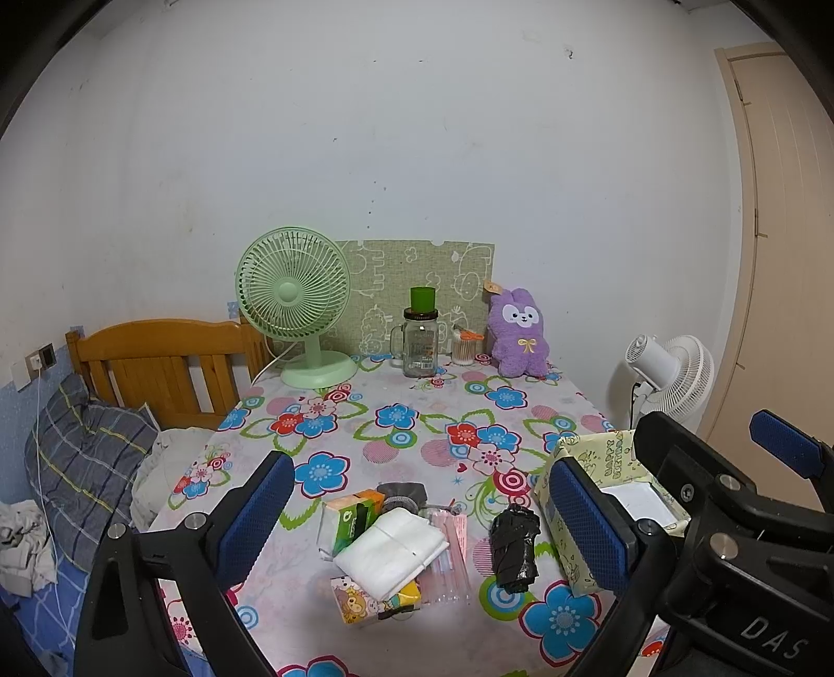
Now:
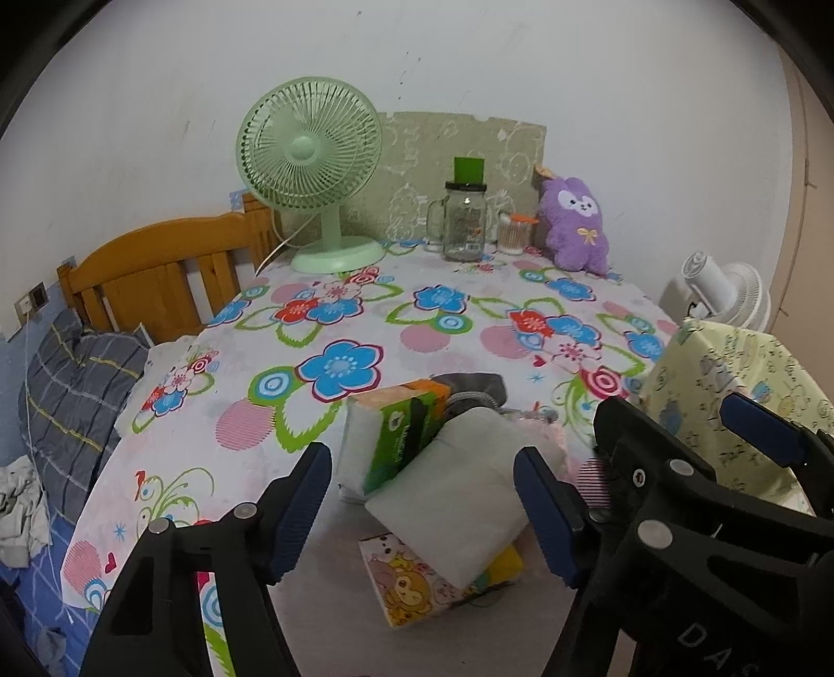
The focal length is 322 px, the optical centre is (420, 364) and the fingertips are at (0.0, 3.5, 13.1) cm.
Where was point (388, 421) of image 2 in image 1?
[343, 516]
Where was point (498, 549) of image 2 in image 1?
[401, 582]
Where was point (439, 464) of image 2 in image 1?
[372, 538]
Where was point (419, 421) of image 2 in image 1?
[363, 515]
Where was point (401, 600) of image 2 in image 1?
[350, 609]
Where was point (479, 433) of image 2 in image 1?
[396, 522]
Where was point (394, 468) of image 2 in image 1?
[349, 540]
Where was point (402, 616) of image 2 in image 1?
[350, 617]
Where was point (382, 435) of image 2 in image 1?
[340, 523]
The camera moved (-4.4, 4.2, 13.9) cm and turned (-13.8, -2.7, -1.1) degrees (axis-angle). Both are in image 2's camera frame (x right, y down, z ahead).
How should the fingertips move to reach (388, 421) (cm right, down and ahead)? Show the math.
Match in image 1: (343, 516)
Lens distortion: too large to triangulate
Depth by eye ≈ 15.1 cm
Right of the camera = (x - centre x) · depth / focal length = (388 - 420) · 15.1 / 322 = -1.5 cm
Down from the camera = (y - centre y) · depth / focal length = (421 - 364) · 15.1 / 322 = 2.7 cm
From the fingertips = (right, down, depth) - fingertips = (-1.5, 2.7, 15.1) - (0.0, 3.5, 13.1) = (-1.5, -0.8, 2.0) cm
Would closing now pinch that exact spot? no
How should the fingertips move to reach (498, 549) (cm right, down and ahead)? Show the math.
Match in image 1: (401, 582)
Lens distortion: too large to triangulate
Depth by eye ≈ 12.7 cm
Right of the camera ≈ 3.6 cm
Down from the camera ≈ 8.5 cm
From the fingertips = (right, down, depth) - fingertips = (3.6, 8.5, 12.7) - (0.0, 3.5, 13.1) = (3.6, 5.0, -0.4) cm
Would closing now pinch that exact spot? no
